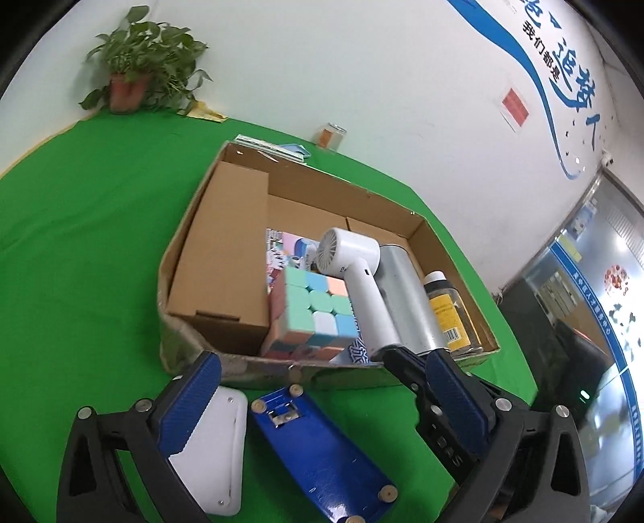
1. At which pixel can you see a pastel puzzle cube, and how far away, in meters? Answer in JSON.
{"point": [314, 314], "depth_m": 0.18}
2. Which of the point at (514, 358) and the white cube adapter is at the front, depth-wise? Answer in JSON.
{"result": null}
